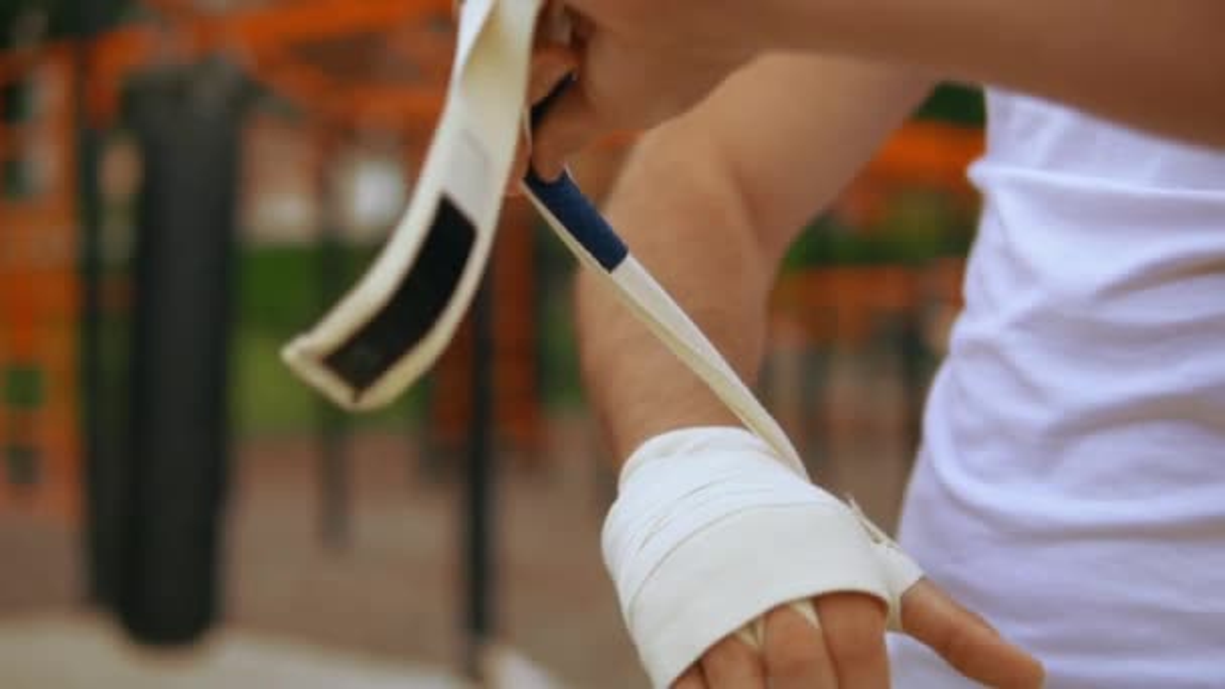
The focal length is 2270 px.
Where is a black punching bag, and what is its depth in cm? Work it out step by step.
Position in the image: (180, 353)
Endpoints: (168, 643), (192, 67)
Apparent size = sqrt((192 - 168)^2 + (643 - 67)^2) = 576 px
True size: about 123.0 cm
Depth = focal length * true size / apparent size = 2270 * 123.0 / 576 = 484.7 cm
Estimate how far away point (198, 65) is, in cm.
503.5
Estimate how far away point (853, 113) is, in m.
2.73
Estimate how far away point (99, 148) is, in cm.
561.5
